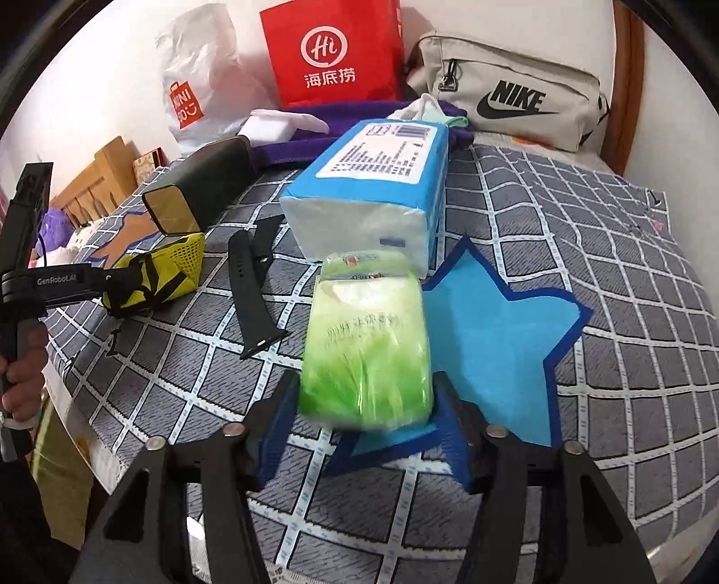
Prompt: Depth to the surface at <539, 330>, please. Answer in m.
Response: Around 0.130 m.

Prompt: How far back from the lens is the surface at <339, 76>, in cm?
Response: Depth: 35.5 cm.

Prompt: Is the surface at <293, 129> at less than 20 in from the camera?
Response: yes

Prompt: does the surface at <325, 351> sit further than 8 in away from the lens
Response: no

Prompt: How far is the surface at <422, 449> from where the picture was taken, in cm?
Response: I'd say 10.7 cm.

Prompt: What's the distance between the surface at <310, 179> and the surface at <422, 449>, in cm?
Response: It's about 16.1 cm.

